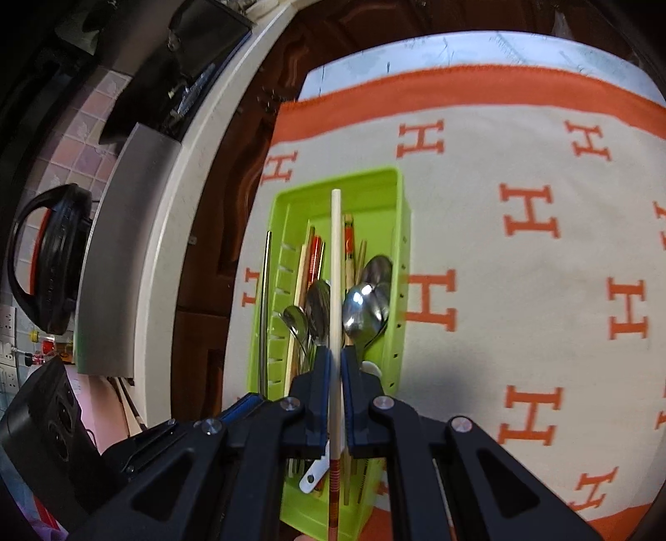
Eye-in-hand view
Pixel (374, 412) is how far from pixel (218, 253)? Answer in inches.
13.2 inches

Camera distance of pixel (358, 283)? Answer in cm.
19.6 centimeters

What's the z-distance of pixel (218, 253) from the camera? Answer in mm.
344 millimeters

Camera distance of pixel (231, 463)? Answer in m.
0.063 meters

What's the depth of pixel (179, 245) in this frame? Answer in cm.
27.2 centimeters

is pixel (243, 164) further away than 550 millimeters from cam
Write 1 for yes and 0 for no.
0

